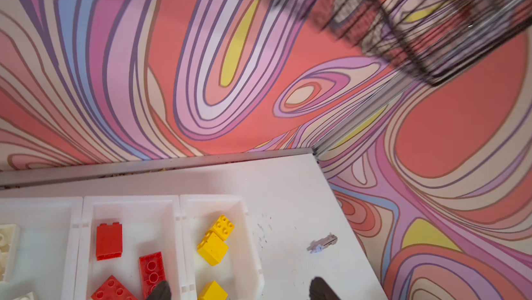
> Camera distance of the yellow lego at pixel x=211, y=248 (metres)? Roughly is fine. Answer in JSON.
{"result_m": 0.37}
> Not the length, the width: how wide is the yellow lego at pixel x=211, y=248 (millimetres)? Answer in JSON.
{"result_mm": 45}
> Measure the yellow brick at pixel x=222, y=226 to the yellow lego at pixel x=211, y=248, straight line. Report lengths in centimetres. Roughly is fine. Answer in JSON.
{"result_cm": 4}
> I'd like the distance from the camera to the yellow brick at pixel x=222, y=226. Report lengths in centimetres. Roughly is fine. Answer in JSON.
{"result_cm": 39}
